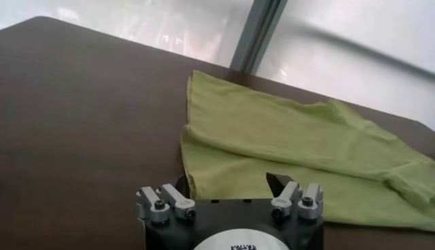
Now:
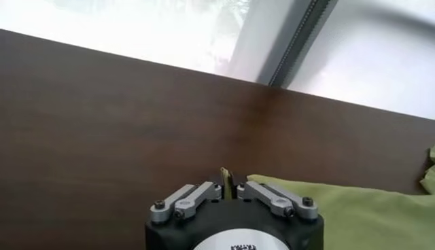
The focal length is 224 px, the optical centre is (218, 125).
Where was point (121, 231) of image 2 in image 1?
[128, 108]
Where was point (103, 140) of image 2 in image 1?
[120, 78]
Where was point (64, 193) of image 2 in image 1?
[101, 92]
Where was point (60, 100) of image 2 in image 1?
[96, 61]
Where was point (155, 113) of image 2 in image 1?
[149, 73]
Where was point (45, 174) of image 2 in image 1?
[91, 85]
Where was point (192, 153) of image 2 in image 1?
[169, 90]
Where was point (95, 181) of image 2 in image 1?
[116, 91]
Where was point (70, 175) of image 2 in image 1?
[103, 87]
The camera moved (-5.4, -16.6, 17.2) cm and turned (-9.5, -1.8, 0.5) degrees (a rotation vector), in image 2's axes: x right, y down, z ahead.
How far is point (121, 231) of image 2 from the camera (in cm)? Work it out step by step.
In image 1: (128, 108)
Lens distortion: small
Corrected for the turn = (128, 108) rotated by (9.5, 1.8, -0.5) degrees = (134, 71)
Parallax in y = 71 - 231 = -160 px
Pixels from centre = 71 - 125 = -54 px
Depth = (focal length · move down - pixels from centre · move ahead) / parallax = (224 · (-16.6) - (-54) · 17.2) / (-160) = (-3718.4 - (-928.8)) / (-160) = -2789.6 / (-160) = 17.4 cm
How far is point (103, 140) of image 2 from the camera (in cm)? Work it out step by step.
In image 1: (120, 78)
Lens distortion: small
Corrected for the turn = (120, 78) rotated by (9.5, 1.8, -0.5) degrees = (123, 39)
Parallax in y = 39 - 140 = -101 px
Pixels from centre = 39 - 125 = -86 px
Depth = (focal length · move down - pixels from centre · move ahead) / parallax = (224 · (-16.6) - (-86) · 17.2) / (-101) = (-3718.4 - (-1479.2)) / (-101) = -2239.2 / (-101) = 22.2 cm
